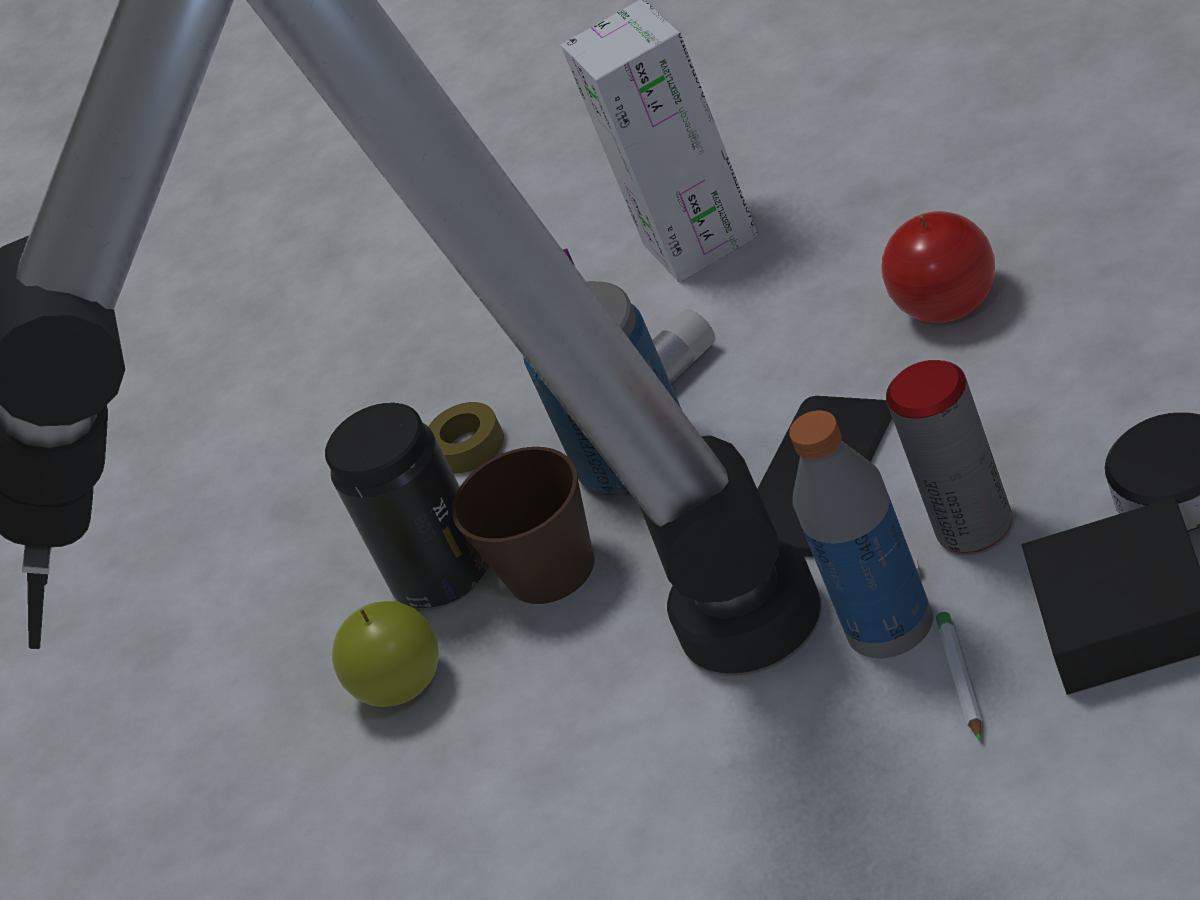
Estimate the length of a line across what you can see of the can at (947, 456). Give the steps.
Physical span ~ 5.2 cm
Endpoints: (911, 469), (987, 443)
Span in pixels = sqrt((987 - 911)**2 + (469 - 443)**2) = 80 px
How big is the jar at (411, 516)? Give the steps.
Physical span ~ 15.1 cm
Endpoints: (359, 410), (453, 600)
Span in pixels = sqrt((453 - 359)**2 + (600 - 410)**2) = 212 px
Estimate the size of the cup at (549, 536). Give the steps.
Physical span ~ 10.7 cm
Endpoints: (487, 462), (585, 579)
Span in pixels = sqrt((585 - 487)**2 + (579 - 462)**2) = 153 px
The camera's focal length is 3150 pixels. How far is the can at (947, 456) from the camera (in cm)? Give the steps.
Depth = focal length * physical span / span in pixels = 3150 * 5.2 / 80 = 204.8 cm
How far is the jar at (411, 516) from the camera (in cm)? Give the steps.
Depth = focal length * physical span / span in pixels = 3150 * 15.1 / 212 = 224.4 cm
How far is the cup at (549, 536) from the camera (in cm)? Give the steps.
Depth = focal length * physical span / span in pixels = 3150 * 10.7 / 153 = 220.3 cm
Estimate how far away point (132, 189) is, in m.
1.717
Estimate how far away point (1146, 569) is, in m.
1.975
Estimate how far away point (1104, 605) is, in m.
1.964
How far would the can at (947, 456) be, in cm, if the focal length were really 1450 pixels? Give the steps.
Depth = focal length * physical span / span in pixels = 1450 * 5.2 / 80 = 94.2 cm
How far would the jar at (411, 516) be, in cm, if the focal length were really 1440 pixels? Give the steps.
Depth = focal length * physical span / span in pixels = 1440 * 15.1 / 212 = 102.6 cm
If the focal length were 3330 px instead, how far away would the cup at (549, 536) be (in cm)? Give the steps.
Depth = focal length * physical span / span in pixels = 3330 * 10.7 / 153 = 232.9 cm
